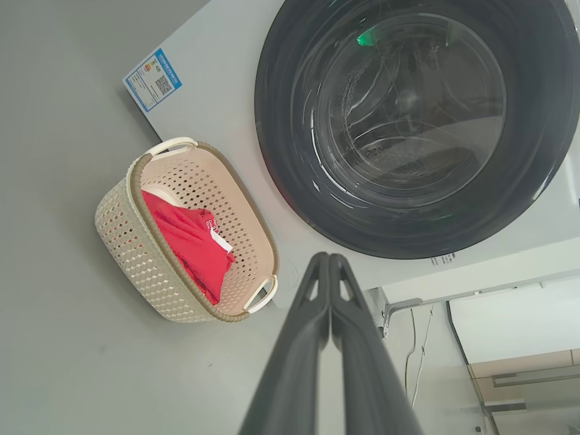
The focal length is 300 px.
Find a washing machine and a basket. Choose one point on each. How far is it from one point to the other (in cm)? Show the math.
Washing machine: pixel (441, 129), depth: about 49.1 cm
Basket: pixel (149, 265), depth: about 39.3 cm
Difference across the image: about 47.8 cm
Depth difference = 49.1 - 39.3 = 9.8 cm
Distance = sqrt(difference across the image^2 + depth difference^2) = sqrt(47.8^2 + 9.8^2) = 48.8 cm
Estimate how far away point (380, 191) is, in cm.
54.6
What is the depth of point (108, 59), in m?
0.477
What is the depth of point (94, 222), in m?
0.416
